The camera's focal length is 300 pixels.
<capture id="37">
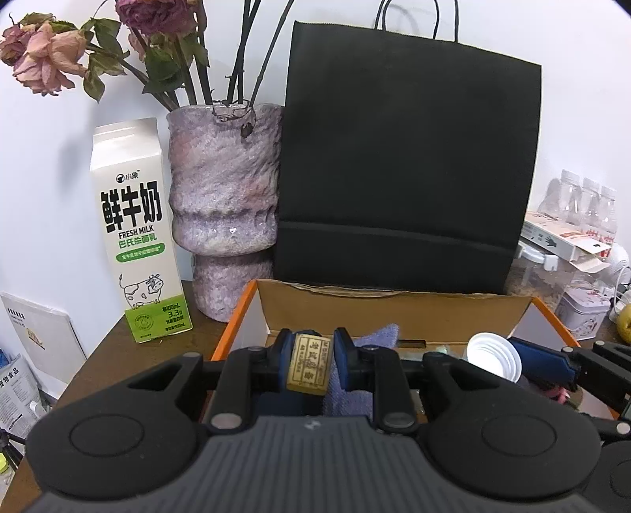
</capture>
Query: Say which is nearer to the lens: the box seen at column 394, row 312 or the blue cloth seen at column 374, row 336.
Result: The blue cloth is closest.
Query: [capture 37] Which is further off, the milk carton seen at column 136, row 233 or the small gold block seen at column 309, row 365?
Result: The milk carton is the more distant one.
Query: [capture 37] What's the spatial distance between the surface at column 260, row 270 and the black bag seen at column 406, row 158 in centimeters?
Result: That's roughly 18.9 cm.
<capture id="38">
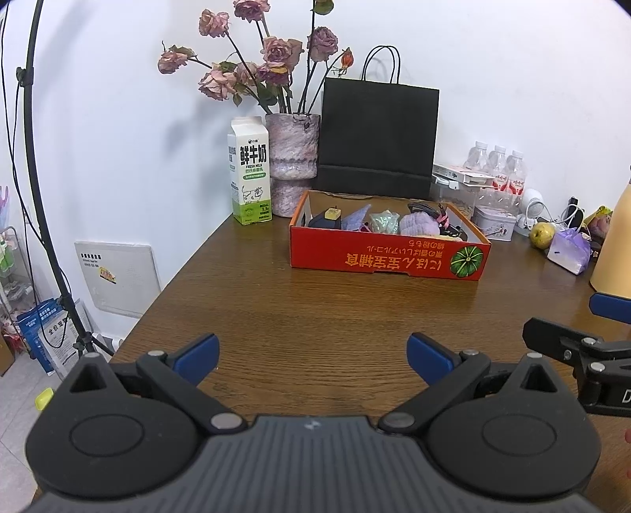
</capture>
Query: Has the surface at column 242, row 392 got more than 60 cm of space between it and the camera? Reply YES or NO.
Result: NO
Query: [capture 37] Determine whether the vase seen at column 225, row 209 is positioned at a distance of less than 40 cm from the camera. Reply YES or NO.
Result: YES
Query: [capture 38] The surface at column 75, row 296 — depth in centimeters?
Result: The camera is 104.6 cm from the surface at column 75, row 296.
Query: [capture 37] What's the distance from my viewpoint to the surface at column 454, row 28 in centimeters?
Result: Around 26.2 cm.
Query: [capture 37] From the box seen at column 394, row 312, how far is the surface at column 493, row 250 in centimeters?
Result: It comes to 12.5 cm.
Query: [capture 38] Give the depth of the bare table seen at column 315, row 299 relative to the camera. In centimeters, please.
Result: About 40.1 cm.
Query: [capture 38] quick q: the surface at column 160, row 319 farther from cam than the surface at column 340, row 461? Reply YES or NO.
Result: YES
